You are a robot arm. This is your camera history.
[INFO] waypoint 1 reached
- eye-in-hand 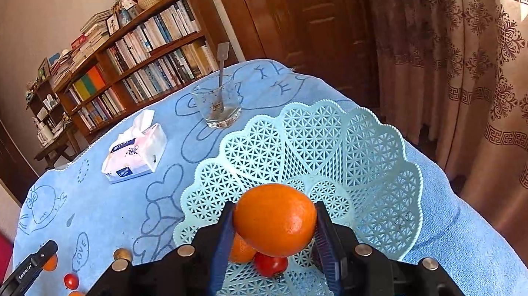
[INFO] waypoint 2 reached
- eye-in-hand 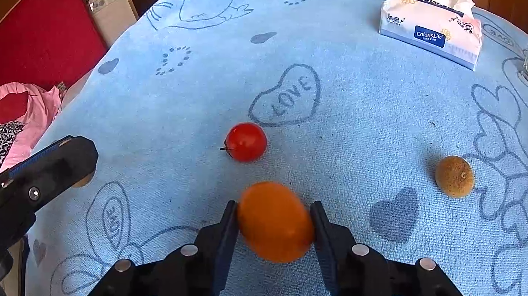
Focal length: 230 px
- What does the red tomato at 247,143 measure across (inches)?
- 1.1 in.
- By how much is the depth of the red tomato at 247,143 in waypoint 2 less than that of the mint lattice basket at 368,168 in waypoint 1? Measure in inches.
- 2.0 in.
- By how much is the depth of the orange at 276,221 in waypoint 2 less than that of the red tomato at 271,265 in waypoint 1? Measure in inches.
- 2.6 in.
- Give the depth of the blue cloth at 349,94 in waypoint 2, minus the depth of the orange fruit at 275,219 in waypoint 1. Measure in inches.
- 3.1 in.
